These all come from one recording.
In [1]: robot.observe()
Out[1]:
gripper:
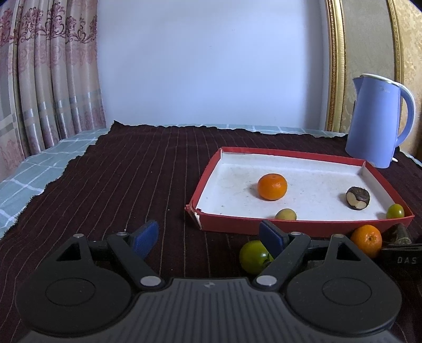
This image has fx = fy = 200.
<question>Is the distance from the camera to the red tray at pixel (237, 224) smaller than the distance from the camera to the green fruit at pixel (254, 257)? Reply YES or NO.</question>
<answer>NO</answer>
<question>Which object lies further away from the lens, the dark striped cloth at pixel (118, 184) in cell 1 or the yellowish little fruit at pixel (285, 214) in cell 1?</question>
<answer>the dark striped cloth</answer>
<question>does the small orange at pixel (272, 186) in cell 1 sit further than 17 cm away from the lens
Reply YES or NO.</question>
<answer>YES</answer>
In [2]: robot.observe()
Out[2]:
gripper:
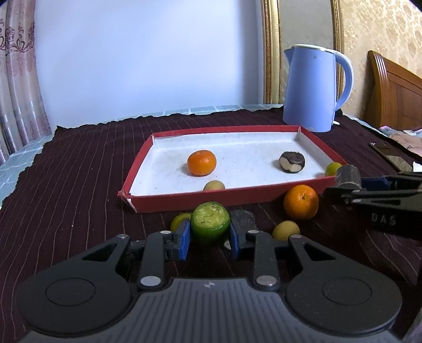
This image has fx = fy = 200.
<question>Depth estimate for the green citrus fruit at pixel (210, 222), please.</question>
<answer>13.8 cm</answer>
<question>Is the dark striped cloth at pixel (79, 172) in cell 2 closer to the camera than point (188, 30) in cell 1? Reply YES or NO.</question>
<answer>YES</answer>
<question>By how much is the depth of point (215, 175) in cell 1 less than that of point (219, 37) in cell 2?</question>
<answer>40.1 cm</answer>
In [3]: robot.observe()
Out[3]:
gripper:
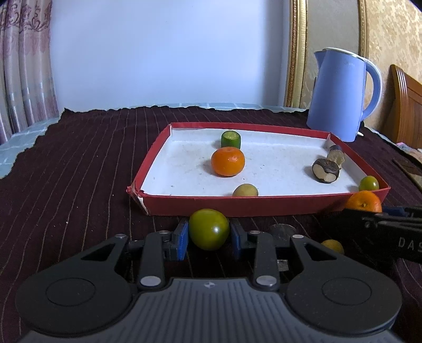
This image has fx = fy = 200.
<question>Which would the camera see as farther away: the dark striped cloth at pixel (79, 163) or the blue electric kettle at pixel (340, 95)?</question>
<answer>the blue electric kettle</answer>
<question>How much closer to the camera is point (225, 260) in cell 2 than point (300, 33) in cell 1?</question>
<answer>45.9 cm</answer>
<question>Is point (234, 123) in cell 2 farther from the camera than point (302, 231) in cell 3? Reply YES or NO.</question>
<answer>YES</answer>
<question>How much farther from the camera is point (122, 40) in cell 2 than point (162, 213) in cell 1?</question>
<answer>44.2 cm</answer>
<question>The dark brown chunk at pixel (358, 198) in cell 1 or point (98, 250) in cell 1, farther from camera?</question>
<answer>the dark brown chunk at pixel (358, 198) in cell 1</answer>
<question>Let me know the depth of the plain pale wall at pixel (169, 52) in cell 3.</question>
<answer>74.3 cm</answer>
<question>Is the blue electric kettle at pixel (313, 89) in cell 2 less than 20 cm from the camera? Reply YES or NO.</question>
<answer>NO</answer>
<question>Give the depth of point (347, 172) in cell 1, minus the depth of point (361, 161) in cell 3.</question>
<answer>8.0 cm</answer>
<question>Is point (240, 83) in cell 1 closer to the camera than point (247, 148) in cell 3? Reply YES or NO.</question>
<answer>NO</answer>
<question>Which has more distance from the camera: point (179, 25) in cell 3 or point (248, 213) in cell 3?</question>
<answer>point (179, 25) in cell 3</answer>
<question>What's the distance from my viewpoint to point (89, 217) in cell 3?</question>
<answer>18.4 cm</answer>
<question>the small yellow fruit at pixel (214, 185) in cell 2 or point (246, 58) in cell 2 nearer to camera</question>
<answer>the small yellow fruit at pixel (214, 185) in cell 2</answer>
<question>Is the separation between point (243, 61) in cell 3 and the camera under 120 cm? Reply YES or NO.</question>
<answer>YES</answer>
